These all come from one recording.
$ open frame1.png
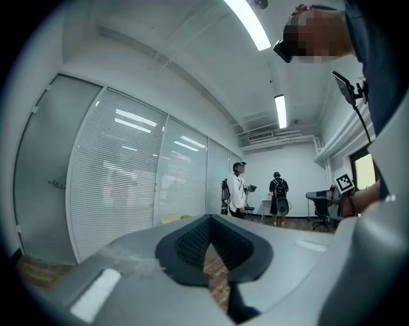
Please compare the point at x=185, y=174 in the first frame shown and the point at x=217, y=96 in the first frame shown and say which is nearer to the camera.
the point at x=185, y=174 in the first frame shown

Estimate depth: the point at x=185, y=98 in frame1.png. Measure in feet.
6.3 ft

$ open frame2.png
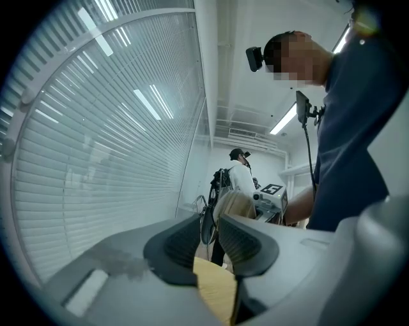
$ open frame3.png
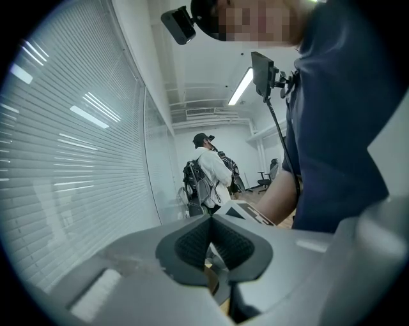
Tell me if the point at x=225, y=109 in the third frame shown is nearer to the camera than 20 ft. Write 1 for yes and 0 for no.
1

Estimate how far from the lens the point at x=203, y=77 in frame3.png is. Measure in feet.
6.3 ft

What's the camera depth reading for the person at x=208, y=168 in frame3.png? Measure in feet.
3.0 ft

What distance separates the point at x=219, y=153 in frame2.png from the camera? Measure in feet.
11.6 ft

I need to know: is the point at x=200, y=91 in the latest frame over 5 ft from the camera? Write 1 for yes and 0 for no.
1

